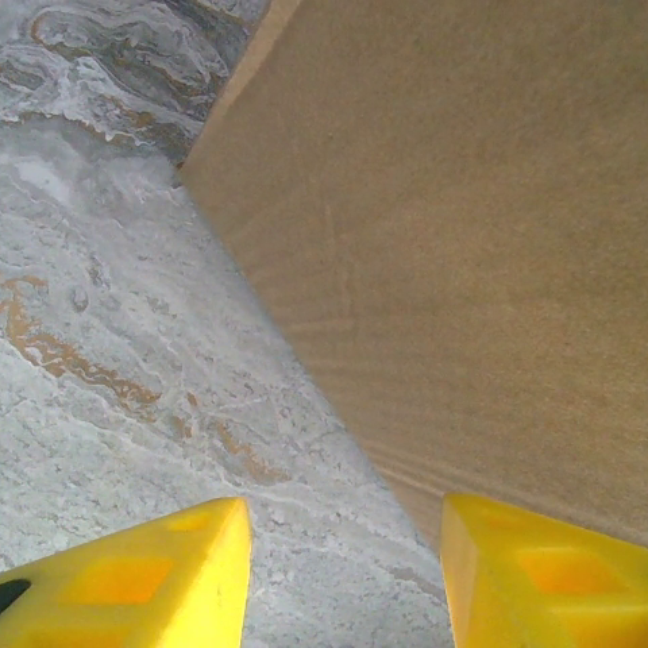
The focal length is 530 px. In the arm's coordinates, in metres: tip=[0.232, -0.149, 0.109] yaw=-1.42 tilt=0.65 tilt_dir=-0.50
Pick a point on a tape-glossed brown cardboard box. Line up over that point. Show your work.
Tape-glossed brown cardboard box: pixel (485, 205)
Spot straight below the gripper: (224, 441)
Offset right in the picture ≈ 0.014 m
Offset up in the picture ≈ 0.051 m
Picture right, in the arm's axes = (cos(yaw), sin(yaw)) = (cos(-1.42), sin(-1.42)) = (0.150, -0.989)
Picture up, in the arm's axes = (-sin(yaw), cos(yaw)) = (0.989, 0.150)
Move = offset right × picture right + offset up × picture up = 0.014 × (0.150, -0.989) + 0.051 × (0.989, 0.150) = (0.053, -0.006) m
Target = tip + move = (0.232, -0.149) + (0.053, -0.006) = (0.285, -0.155) m
Distance to move = √(0.053² + (-0.006)²) = 0.053 m
Lined up to begin with (within 0.02 m)? 0.053 ≥ 0.02, so no
